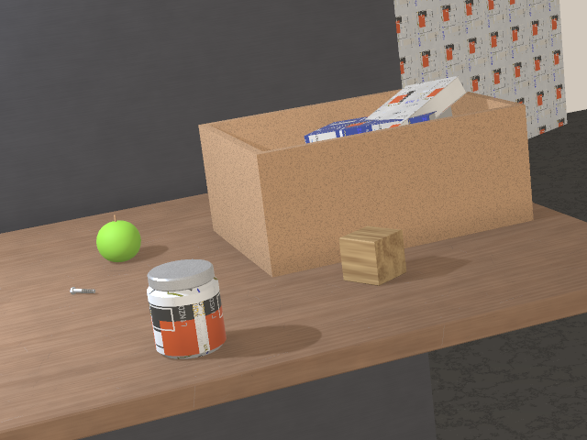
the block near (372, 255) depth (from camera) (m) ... 1.54
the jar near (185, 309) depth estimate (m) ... 1.35
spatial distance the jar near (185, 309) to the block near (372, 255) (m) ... 0.29
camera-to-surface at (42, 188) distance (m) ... 2.07
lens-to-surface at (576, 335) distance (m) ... 3.67
